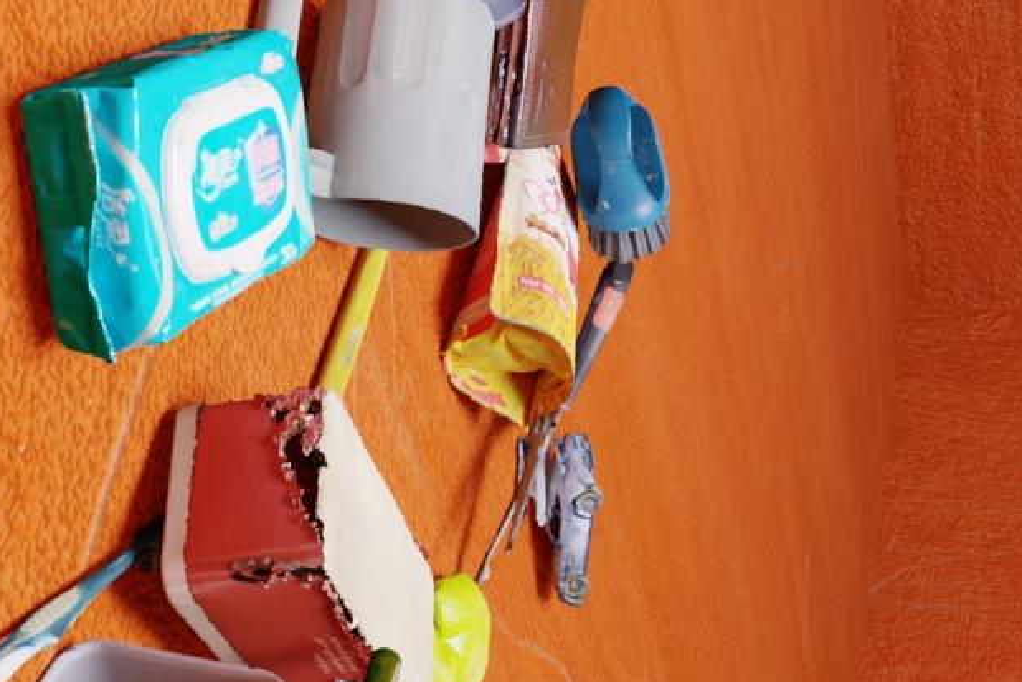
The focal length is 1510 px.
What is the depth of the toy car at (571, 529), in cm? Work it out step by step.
Edges: (574, 432), (574, 605)
Real span parallel to the image plane ≈ 11.4 cm
Apparent span = 605 - 432 = 173 px
Depth = focal length * real span / apparent span = 1510 * 11.4 / 173 = 99.5 cm
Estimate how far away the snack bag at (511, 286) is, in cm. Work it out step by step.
Edges: (558, 148), (480, 405)
Real span parallel to the image plane ≈ 16.0 cm
Apparent span = sqrt((558 - 480)^2 + (405 - 148)^2) = 269 px
Depth = focal length * real span / apparent span = 1510 * 16.0 / 269 = 89.8 cm
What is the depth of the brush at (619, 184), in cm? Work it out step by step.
Edges: (607, 86), (634, 260)
Real span parallel to the image plane ≈ 10.7 cm
Apparent span = sqrt((634 - 607)^2 + (260 - 86)^2) = 176 px
Depth = focal length * real span / apparent span = 1510 * 10.7 / 176 = 91.8 cm
